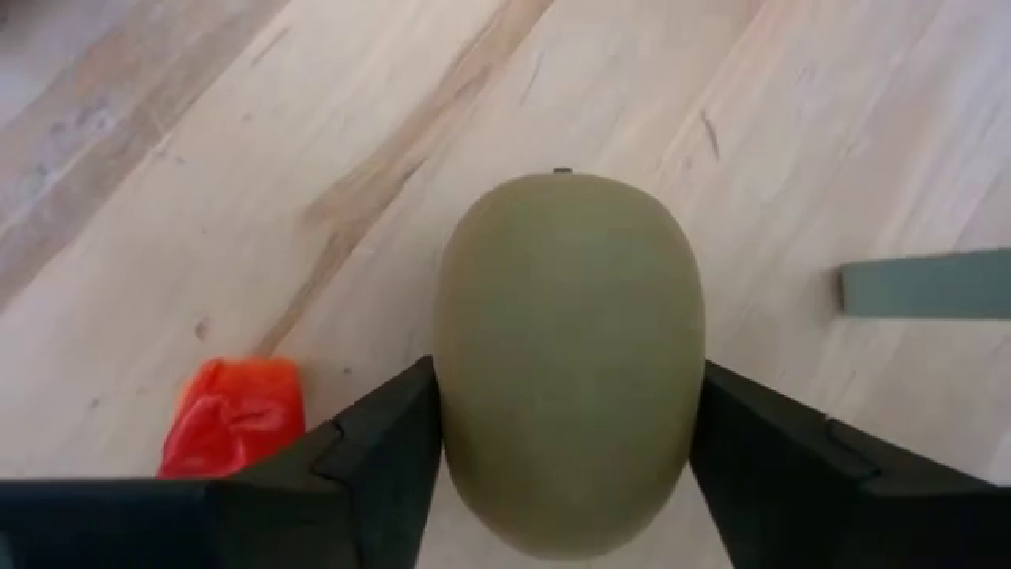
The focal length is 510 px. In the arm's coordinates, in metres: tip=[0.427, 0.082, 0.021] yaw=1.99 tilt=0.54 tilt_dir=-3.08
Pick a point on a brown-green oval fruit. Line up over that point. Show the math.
Brown-green oval fruit: pixel (571, 324)
Where the gripper would land: (557, 374)
Error right in the image ≈ -0.006 m (measured in the arm's xy plane; from this camera angle, the point appears right of the landing spot)
Error up in the image ≈ 0.009 m
Image right, in the arm's axes = (cos(yaw), sin(yaw)) = (cos(1.99), sin(1.99)) = (-0.407, 0.913)
Image up, in the arm's axes = (-sin(yaw), cos(yaw)) = (-0.913, -0.407)
Move = error right * image right + error up * image up = -0.006 * (-0.407, 0.913) + 0.009 * (-0.913, -0.407) = (-0.006, -0.009) m
Target = tip + move = (0.427, 0.082) + (-0.006, -0.009) = (0.421, 0.073) m
Length of the move = sqrt((-0.006)^2 + (-0.009)^2) = 0.011 m
Already lined up (within 0.02 m)? 0.011 < 0.02, so yes
